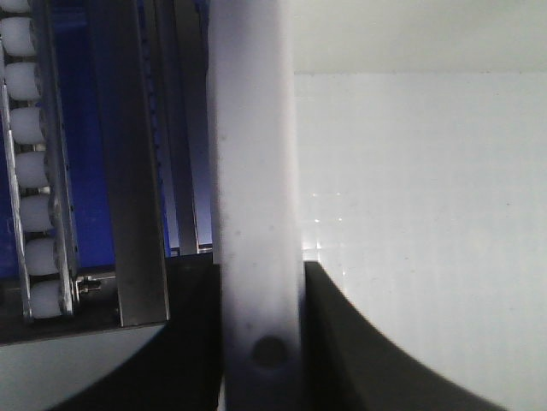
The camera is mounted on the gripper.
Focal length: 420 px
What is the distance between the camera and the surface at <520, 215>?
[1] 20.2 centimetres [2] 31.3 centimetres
2
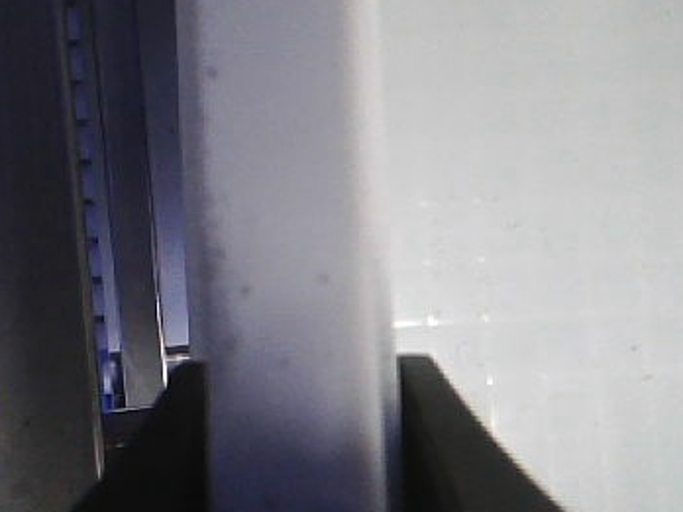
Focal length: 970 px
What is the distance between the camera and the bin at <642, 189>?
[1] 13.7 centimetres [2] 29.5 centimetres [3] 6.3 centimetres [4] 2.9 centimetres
2
